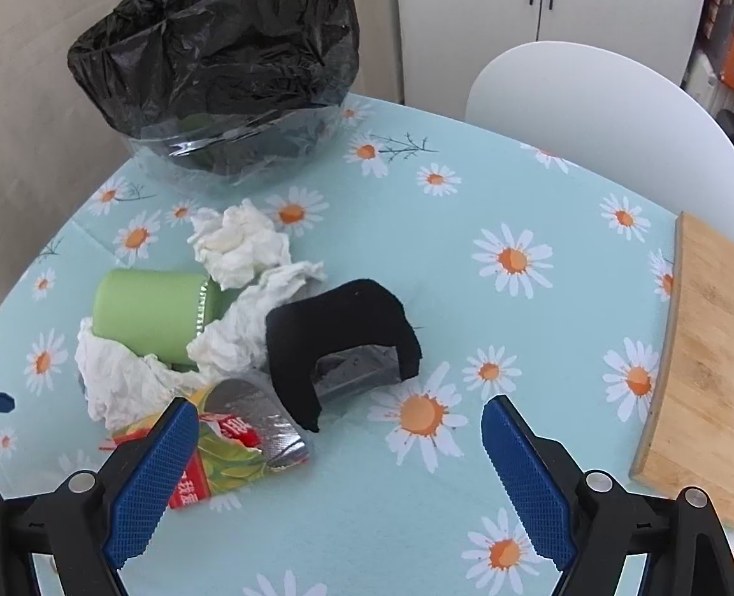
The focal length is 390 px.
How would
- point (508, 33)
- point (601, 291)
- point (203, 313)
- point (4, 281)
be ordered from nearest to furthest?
point (203, 313) → point (601, 291) → point (4, 281) → point (508, 33)

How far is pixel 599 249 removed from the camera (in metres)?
0.282

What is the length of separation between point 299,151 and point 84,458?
0.310 metres

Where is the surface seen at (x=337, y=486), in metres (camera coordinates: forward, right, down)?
(0.213, -0.016, 0.112)

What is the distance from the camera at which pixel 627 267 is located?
0.891 ft

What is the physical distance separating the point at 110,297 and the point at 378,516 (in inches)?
8.72

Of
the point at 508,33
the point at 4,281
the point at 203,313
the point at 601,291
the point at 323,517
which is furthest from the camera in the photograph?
the point at 508,33

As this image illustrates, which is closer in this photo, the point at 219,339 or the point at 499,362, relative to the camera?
the point at 219,339

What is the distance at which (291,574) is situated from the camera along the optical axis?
18.6cm

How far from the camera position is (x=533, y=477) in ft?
0.260

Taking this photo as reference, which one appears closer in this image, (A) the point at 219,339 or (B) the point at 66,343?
(A) the point at 219,339

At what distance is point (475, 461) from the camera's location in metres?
0.214

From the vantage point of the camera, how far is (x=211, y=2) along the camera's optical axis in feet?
0.563

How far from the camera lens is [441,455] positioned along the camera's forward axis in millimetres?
218

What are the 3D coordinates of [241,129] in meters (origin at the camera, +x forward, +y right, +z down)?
(0.269, -0.094, -0.129)

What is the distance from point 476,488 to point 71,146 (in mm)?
713

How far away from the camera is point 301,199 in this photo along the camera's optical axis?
0.335 meters

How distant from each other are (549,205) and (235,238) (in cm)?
26.0

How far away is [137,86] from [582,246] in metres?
0.359

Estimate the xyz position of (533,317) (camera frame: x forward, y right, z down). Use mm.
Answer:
(258, 117, 14)

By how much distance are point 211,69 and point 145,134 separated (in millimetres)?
99

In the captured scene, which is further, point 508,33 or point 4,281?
point 508,33

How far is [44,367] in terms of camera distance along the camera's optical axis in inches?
10.51
